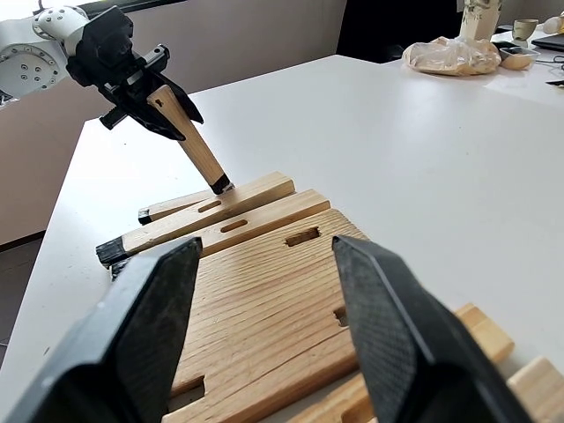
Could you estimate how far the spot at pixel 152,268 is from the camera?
0.072m.
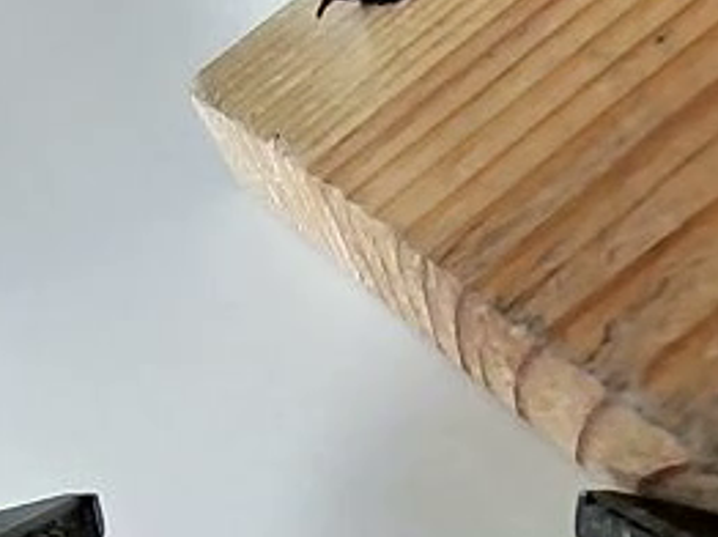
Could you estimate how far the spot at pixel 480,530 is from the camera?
0.111m.
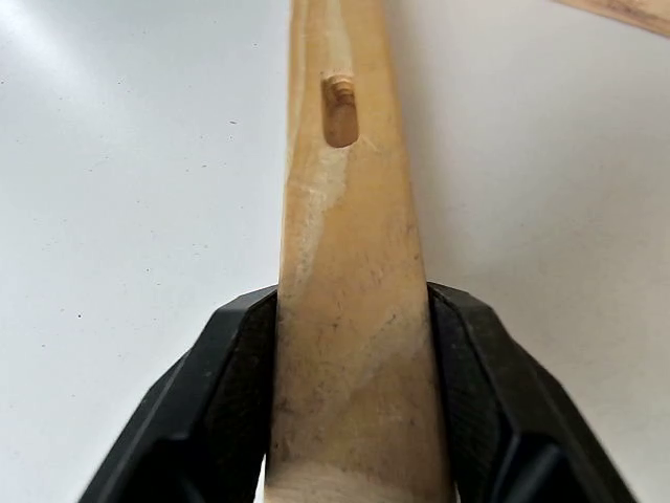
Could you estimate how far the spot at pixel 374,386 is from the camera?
0.069m.
